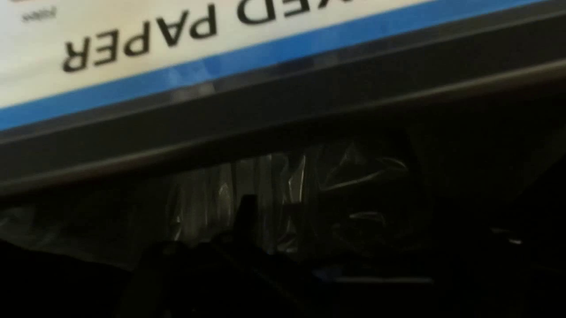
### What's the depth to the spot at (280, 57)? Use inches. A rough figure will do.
5 inches

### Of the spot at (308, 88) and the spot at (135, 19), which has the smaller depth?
The spot at (308, 88)

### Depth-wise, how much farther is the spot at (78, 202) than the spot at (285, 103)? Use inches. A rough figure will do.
6 inches

